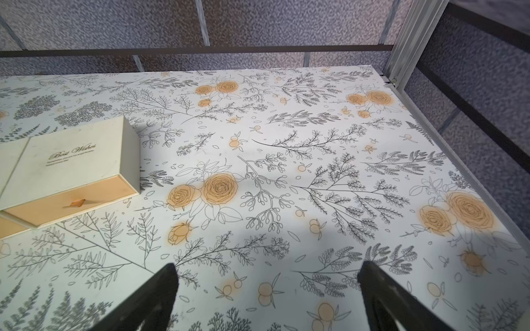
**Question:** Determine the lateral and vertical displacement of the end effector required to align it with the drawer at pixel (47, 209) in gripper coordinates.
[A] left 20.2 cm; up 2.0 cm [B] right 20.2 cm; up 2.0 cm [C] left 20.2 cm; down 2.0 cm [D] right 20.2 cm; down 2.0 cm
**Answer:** C

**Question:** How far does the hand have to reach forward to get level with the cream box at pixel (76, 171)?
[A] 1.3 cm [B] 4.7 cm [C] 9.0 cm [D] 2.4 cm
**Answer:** C

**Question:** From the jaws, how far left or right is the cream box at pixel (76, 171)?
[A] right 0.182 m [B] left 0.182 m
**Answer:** B

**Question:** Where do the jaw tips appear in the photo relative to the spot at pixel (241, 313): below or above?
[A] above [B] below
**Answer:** A

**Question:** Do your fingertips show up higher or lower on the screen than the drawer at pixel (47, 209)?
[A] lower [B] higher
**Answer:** A

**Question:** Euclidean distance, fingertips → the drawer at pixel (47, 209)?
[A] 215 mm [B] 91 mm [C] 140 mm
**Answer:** A

